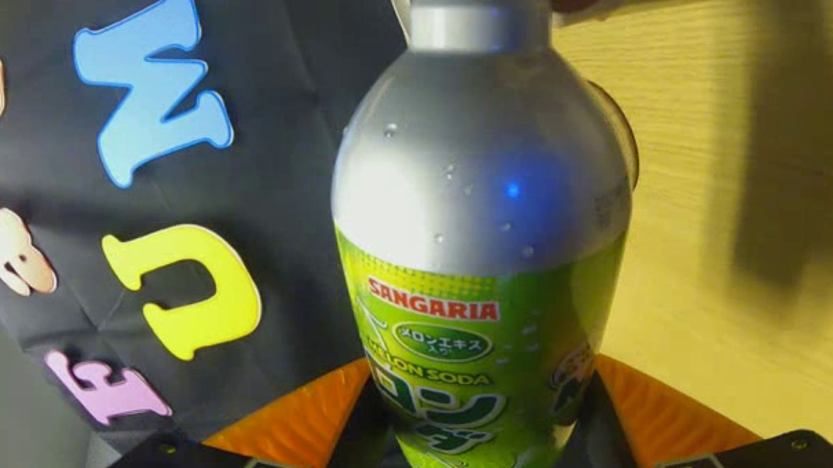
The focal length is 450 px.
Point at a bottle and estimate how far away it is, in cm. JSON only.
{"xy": [479, 183], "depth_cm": 7.1}
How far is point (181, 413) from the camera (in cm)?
74.2
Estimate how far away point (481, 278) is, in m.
0.075
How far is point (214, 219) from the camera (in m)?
0.716
